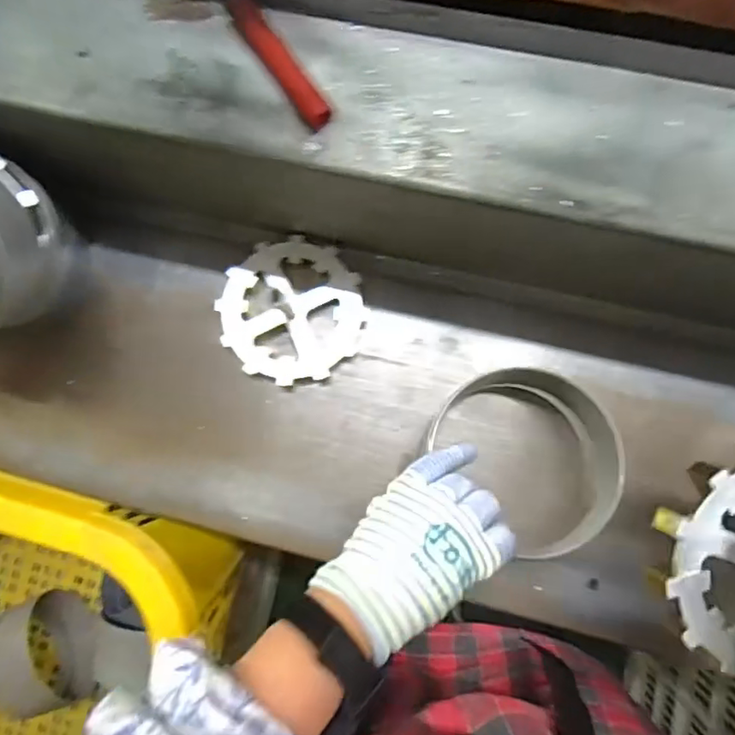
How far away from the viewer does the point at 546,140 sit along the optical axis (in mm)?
324

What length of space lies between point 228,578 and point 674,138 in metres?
0.552

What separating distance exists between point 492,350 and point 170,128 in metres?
0.304

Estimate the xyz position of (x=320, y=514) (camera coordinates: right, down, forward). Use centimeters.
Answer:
(-4.2, 12.9, 50.5)

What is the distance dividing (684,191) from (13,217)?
0.419 meters

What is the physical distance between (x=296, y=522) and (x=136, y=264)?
277mm

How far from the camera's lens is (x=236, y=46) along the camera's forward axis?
336 mm

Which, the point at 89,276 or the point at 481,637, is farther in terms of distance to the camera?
the point at 481,637

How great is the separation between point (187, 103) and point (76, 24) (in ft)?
0.280

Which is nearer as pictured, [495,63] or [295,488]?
[495,63]

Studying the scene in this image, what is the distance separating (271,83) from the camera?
33.2 cm

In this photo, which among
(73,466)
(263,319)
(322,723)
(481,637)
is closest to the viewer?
(322,723)

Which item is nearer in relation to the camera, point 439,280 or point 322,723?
point 322,723

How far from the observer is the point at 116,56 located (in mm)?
344

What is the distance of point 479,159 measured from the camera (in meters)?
0.327

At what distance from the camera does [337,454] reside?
0.506 metres

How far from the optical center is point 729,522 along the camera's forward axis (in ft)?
1.007

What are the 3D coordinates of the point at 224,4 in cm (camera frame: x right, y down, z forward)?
(-8.3, -20.9, 33.4)

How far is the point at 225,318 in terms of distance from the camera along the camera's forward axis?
493mm

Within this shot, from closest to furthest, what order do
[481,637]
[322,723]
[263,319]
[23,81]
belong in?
[322,723]
[23,81]
[263,319]
[481,637]

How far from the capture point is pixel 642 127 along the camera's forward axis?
321 millimetres

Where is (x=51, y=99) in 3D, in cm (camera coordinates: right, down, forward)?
(-19.3, -16.3, 34.6)

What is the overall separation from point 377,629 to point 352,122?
29.4 centimetres
